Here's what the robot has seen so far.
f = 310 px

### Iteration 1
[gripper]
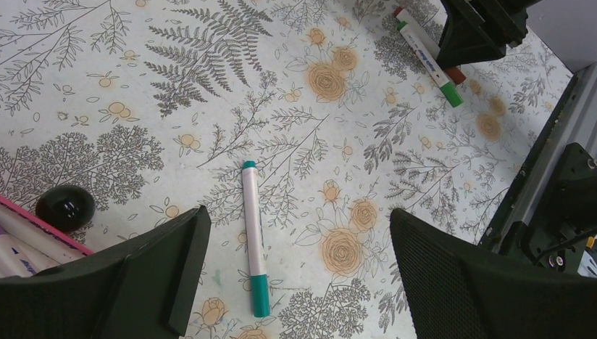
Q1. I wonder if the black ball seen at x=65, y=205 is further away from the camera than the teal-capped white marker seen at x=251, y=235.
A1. No

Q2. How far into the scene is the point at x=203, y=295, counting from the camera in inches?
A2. Maybe 9.1 in.

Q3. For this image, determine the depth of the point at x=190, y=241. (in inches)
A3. 4.9 in from the camera.


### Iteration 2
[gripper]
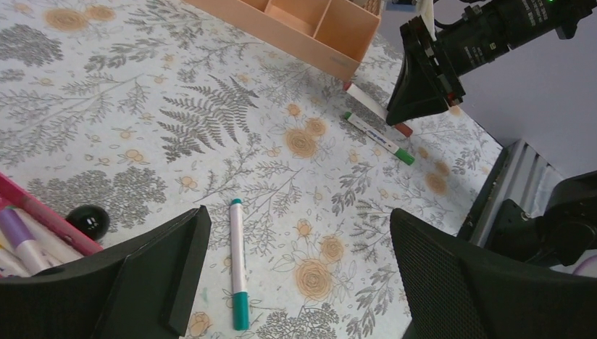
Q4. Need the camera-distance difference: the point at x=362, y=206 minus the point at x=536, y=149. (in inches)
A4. Looks like -9.8 in.

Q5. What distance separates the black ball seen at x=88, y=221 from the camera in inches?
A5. I'd estimate 9.4 in.

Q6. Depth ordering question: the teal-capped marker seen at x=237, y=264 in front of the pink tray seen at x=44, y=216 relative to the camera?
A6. No


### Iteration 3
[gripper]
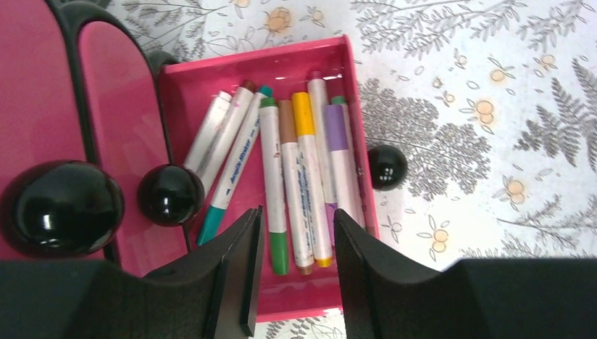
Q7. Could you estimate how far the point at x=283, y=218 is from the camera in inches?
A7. The point at x=283, y=218 sits about 8.7 in away.

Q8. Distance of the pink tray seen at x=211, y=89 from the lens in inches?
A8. Somewhere near 9.1 in.

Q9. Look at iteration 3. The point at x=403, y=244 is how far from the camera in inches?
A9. The depth is 8.9 in.

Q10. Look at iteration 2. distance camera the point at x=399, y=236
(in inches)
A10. That's 5.2 in.

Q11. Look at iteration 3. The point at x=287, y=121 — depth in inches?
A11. Around 8.7 in.

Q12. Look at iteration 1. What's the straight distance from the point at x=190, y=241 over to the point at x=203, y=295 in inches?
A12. That's roughly 5.1 in.

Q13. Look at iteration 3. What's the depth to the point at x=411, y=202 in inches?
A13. It's roughly 8.9 in from the lens.

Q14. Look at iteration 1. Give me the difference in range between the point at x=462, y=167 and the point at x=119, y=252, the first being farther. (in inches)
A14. The point at x=462, y=167 is 10.3 in farther back.

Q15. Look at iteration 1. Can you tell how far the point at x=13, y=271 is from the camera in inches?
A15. The camera is 6.9 in from the point at x=13, y=271.

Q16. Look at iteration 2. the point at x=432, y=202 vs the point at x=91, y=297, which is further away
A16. I'd go with the point at x=432, y=202.

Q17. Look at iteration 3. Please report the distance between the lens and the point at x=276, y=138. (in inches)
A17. I'd say 8.5 in.

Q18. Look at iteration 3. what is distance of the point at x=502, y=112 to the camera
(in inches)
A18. The depth is 8.5 in.

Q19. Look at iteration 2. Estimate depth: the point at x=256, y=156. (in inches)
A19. 14.6 in, roughly.

